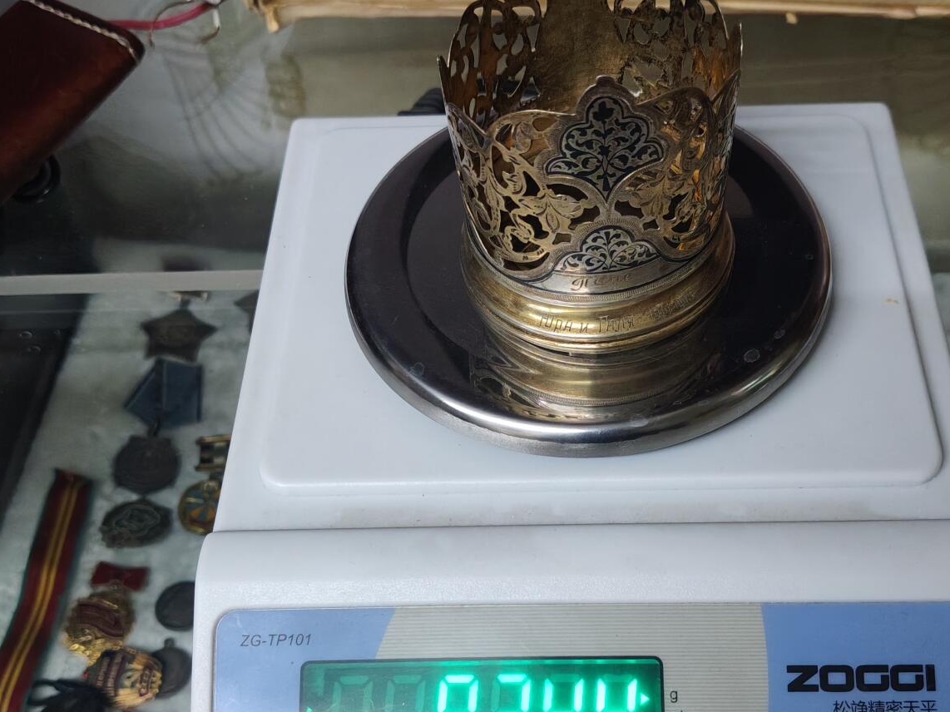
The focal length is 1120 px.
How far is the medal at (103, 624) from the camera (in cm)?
60.4
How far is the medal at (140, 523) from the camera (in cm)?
62.5
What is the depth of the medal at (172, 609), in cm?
59.5
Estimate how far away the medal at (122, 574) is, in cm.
62.0
